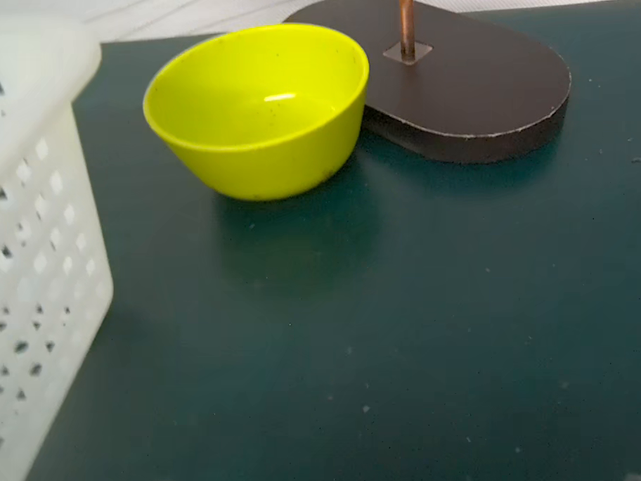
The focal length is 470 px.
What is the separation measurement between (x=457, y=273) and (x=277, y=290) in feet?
0.29

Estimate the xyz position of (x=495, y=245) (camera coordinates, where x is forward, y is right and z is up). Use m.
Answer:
(0.231, 0.090, -0.002)

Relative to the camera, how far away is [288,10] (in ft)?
1.47

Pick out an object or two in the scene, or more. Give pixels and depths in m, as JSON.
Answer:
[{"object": "yellow-green bowl", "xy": [258, 114], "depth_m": 0.308}, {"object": "stand", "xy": [469, 76], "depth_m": 0.294}]

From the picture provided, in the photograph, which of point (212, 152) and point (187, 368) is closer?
point (187, 368)

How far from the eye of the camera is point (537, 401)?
0.17m

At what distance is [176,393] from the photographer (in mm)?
206

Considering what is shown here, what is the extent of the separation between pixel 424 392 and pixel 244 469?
0.239 ft

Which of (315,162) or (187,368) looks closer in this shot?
(187,368)

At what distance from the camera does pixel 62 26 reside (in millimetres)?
196

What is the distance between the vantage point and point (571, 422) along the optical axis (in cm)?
16.8

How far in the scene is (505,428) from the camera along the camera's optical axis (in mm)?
171

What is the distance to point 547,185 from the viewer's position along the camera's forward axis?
25.2 cm

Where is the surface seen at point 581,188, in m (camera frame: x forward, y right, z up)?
(0.247, 0.148, 0.027)

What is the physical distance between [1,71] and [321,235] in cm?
14.5

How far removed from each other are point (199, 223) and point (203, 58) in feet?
0.31

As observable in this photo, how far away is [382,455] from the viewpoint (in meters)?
0.17
